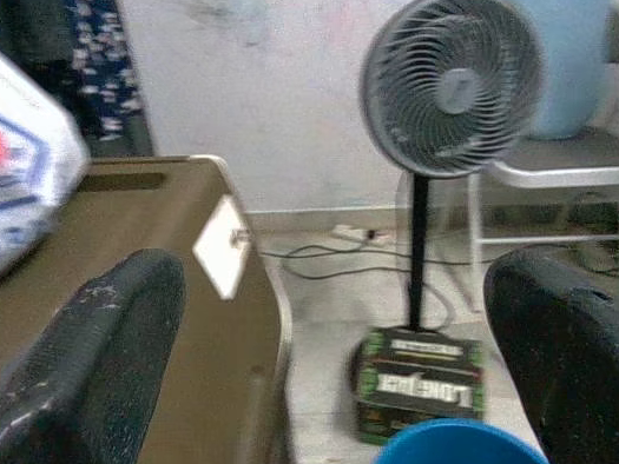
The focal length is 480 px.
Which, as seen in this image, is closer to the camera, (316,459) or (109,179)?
(109,179)

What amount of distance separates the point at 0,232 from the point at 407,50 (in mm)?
537

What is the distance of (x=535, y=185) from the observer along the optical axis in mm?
1082

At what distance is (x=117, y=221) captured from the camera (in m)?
0.36

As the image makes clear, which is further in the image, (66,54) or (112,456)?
(66,54)

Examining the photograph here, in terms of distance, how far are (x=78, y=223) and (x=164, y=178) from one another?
77 millimetres

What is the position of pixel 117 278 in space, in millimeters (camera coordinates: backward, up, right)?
(-76, -8, -31)

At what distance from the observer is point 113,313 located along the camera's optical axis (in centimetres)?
6.8

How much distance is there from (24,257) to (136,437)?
295 mm

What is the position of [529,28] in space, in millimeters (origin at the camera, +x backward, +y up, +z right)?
(-649, 272, 294)

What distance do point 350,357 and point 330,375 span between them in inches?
2.74

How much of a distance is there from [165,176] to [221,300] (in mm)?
121

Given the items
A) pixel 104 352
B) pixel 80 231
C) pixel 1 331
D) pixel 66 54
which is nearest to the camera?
pixel 104 352

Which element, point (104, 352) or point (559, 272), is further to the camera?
point (559, 272)

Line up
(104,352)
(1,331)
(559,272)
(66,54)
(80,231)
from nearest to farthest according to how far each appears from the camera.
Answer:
(104,352) → (559,272) → (1,331) → (80,231) → (66,54)

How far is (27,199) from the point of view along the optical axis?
288 mm

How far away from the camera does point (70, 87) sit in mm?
899

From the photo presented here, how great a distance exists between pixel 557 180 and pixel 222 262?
95.2 centimetres

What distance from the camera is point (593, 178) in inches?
42.35

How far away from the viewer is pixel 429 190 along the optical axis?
862 mm

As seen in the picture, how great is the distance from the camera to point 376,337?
962 mm

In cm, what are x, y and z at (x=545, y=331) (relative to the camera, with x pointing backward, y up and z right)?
(-7.9, -1.7, 3.9)

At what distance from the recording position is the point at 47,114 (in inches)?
14.06
